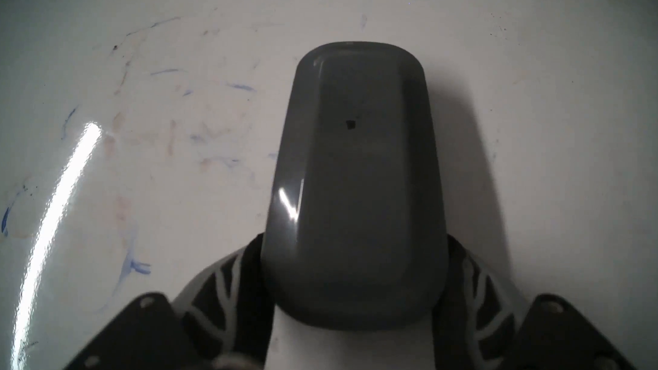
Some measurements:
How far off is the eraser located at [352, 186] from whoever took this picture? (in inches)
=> 3.8 in
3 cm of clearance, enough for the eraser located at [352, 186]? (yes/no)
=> no
